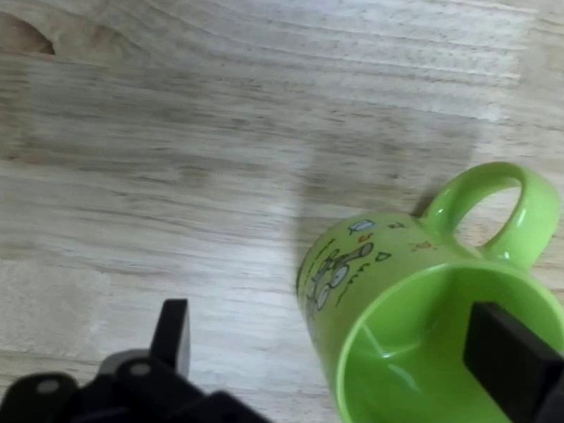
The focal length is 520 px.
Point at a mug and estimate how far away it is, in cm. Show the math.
Location: (392, 280)
Edge pixels: (306, 321), (557, 301)
Span in pixels = √((557 - 306)² + (321 - 301)²) = 252 px
Physical span ≈ 9.4 cm
Distance = focal length · physical span / span in pixels = 520 · 9.4 / 252 = 19.4 cm
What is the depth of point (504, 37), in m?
0.244
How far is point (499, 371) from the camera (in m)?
0.142
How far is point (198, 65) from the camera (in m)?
0.244
